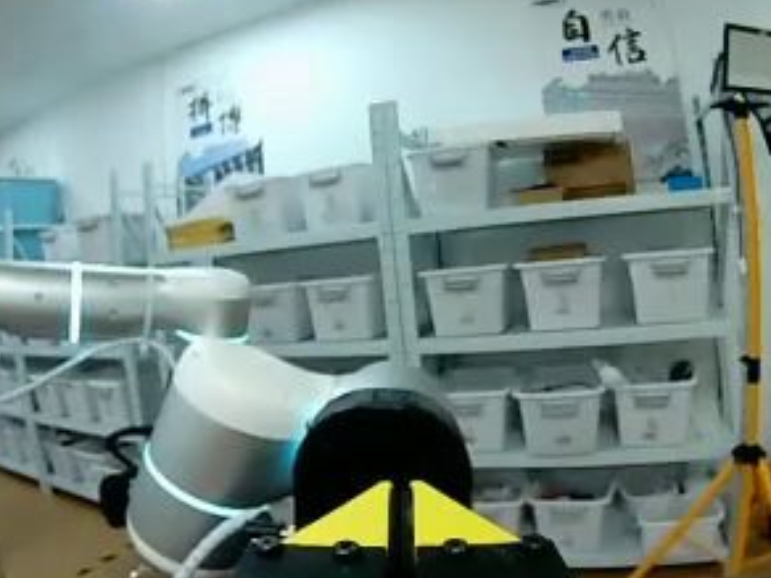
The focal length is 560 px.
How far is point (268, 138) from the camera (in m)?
2.69
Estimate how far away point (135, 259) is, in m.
2.52
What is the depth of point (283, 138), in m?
2.65
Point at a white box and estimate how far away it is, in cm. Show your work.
Position in the image: (561, 289)
Endpoints: (526, 292), (600, 292)
Size in the image = 600 - 526 = 74 px
True size ≈ 24.2 cm
Depth = focal length · true size / size in the image = 560 · 24.2 / 74 = 183.1 cm
